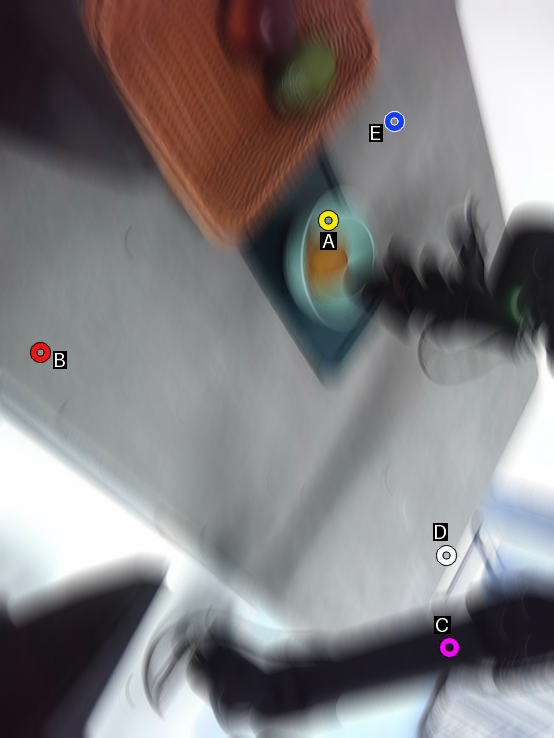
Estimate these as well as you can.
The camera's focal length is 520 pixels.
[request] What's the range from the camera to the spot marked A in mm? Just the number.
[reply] 593
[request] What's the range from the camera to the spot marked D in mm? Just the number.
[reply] 1028
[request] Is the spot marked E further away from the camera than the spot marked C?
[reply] Yep.
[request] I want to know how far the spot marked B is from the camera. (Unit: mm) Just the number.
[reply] 415
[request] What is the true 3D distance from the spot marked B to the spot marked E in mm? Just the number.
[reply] 538
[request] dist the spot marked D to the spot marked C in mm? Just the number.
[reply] 588
